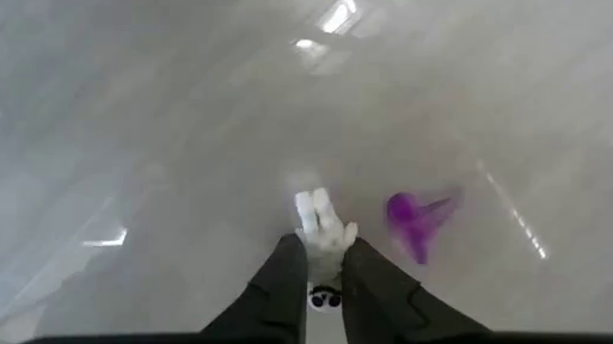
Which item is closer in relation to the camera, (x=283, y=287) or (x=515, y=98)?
(x=283, y=287)

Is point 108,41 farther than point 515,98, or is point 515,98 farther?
point 515,98

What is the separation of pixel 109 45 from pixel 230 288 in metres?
0.072

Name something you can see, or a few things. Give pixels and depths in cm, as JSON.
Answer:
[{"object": "purple trinket", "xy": [416, 217], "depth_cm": 11.4}, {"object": "white trinket", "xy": [319, 221], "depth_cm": 10.6}]

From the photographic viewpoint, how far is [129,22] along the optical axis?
81 millimetres

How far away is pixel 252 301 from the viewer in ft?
0.219

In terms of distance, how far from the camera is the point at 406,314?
0.065 m

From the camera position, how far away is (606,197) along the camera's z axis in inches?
5.04

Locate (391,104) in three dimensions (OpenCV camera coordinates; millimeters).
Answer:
(21, -17, 100)

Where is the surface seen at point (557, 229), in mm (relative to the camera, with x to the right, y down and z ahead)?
(82, 19, 129)

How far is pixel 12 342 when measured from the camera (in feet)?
0.343

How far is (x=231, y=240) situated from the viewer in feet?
0.349

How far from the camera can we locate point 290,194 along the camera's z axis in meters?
0.104

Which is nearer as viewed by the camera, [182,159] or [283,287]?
[283,287]

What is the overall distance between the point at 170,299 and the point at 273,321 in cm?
6.2

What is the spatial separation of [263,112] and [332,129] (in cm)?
1.8

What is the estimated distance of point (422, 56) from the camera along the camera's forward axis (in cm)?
9.7

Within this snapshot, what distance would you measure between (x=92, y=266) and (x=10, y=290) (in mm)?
23
